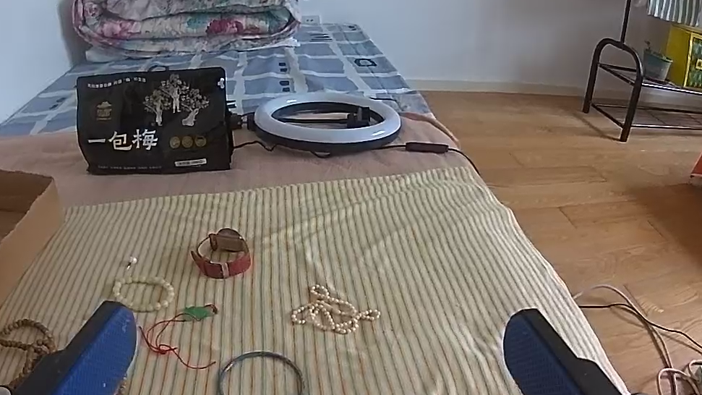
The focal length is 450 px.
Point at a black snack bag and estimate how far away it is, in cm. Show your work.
Position in the image: (141, 121)
Endpoints: (151, 71), (156, 172)
Apparent size = √((156 − 151)² + (172 − 71)²) = 101 px
Real size ≈ 14.7 cm
Depth = focal length × real size ÷ apparent size = 450 × 14.7 ÷ 101 = 65.5 cm
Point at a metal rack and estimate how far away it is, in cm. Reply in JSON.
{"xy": [631, 78], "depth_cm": 152.3}
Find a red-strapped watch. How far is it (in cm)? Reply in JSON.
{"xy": [230, 241], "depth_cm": 47.3}
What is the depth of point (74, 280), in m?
0.422
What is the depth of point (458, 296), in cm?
41.8
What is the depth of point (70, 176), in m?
0.620
